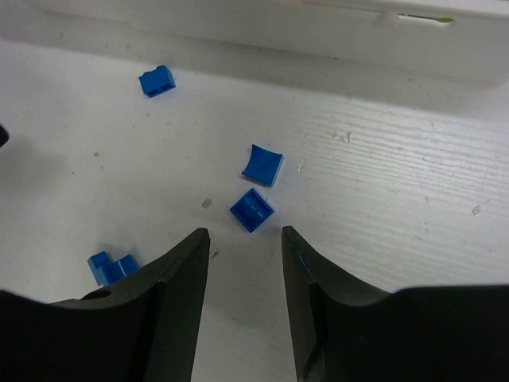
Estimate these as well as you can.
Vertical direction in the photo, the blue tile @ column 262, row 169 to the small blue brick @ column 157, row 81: up.
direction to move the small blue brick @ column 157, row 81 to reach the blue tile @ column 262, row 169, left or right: right
